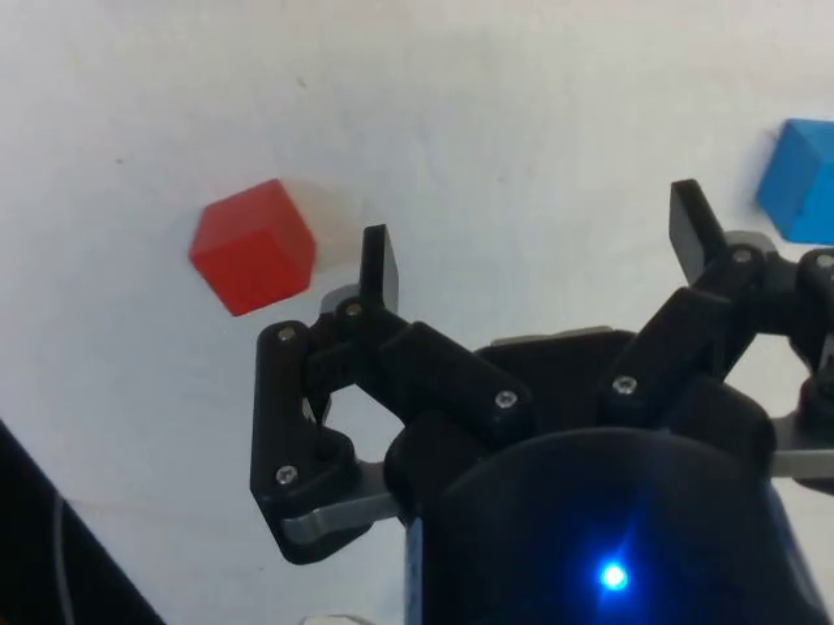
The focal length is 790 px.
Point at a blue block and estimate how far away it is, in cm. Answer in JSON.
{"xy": [799, 181], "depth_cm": 41.7}
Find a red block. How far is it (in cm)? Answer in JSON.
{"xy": [252, 245], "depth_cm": 42.0}
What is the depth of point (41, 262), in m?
0.487
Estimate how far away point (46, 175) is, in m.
0.448
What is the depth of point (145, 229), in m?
0.472
